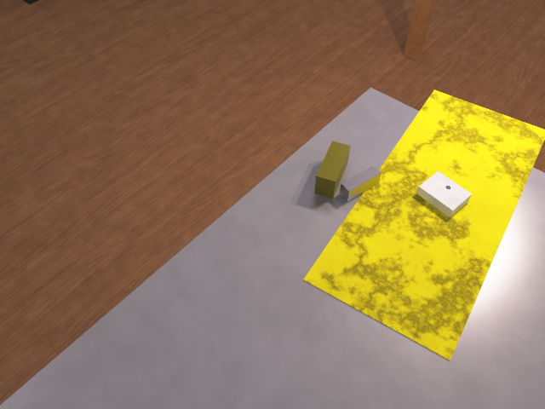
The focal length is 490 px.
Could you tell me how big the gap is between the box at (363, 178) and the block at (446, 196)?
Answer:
79 mm
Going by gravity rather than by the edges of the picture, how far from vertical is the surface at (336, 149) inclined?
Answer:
90°
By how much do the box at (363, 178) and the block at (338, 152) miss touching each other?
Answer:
9 mm
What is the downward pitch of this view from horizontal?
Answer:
51°
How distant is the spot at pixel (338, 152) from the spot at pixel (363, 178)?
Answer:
75 mm
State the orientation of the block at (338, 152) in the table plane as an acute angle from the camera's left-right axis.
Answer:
68°
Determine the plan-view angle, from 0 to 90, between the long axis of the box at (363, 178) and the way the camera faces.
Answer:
55°
